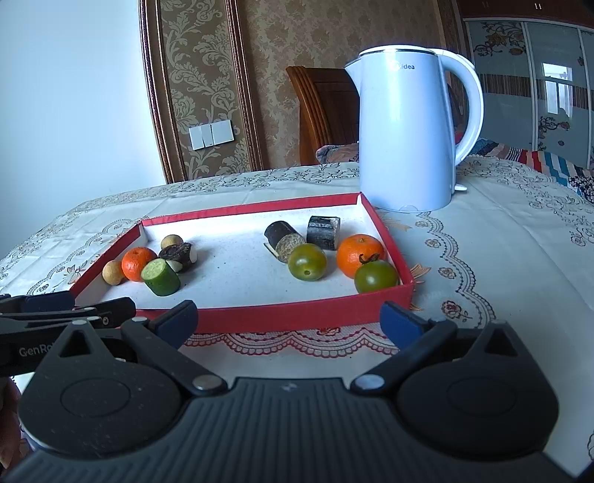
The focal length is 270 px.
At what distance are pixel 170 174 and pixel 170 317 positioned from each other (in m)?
0.977

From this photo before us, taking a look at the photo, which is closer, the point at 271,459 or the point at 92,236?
the point at 271,459

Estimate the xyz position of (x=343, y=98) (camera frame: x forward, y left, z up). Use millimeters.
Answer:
(1252, -277, 685)

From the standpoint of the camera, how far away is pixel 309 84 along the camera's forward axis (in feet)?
3.773

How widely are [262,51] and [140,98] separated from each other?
0.587 metres

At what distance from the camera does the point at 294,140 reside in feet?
4.233

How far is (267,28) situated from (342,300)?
51.98 inches

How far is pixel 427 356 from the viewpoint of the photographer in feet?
0.215

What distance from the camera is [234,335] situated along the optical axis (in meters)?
0.201

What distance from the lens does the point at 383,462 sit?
0.033 meters

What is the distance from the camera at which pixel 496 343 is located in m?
0.065

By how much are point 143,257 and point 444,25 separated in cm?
304.2

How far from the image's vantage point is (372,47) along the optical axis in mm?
1398

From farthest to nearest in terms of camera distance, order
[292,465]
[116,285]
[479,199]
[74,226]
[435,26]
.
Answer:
[435,26]
[74,226]
[479,199]
[116,285]
[292,465]

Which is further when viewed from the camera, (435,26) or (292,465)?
(435,26)

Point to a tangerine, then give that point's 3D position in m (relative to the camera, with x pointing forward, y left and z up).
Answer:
(138,263), at (0.266, 0.161, -0.031)

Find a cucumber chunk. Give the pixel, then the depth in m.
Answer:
(161, 277), 0.244 m

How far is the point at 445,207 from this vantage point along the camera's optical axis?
356mm

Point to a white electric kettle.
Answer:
(406, 137)

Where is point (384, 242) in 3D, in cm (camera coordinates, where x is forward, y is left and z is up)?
(24.7, -9.0, -0.7)

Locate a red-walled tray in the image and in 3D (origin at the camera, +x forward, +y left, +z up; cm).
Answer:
[282,315], at (18.5, 0.4, -5.5)
